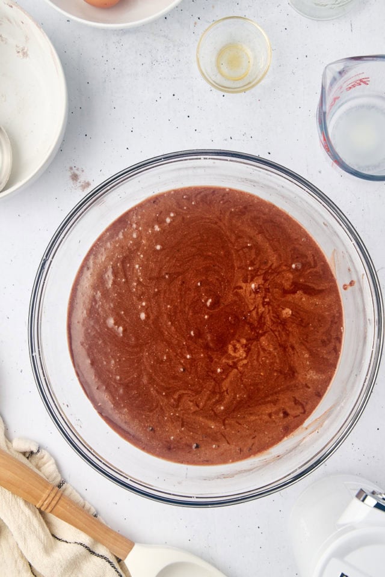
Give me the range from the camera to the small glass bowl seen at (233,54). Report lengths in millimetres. 568 mm.
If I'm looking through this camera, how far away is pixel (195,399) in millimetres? 559 mm.
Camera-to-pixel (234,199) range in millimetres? 555 mm.
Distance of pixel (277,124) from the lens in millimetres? 550 mm.
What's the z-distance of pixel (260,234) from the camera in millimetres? 551 mm.
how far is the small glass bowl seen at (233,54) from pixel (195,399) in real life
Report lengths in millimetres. 283 mm.
